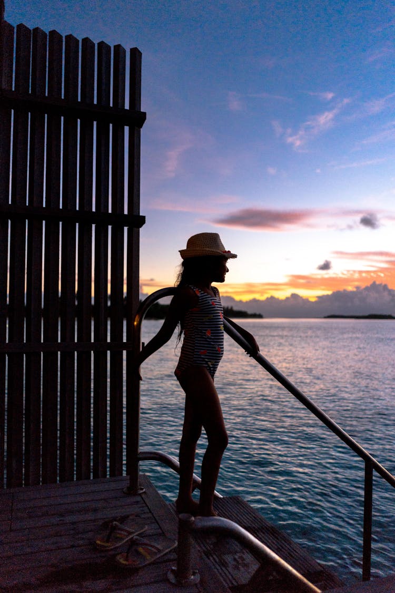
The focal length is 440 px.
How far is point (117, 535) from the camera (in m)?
2.436
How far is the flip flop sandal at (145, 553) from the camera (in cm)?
227.9
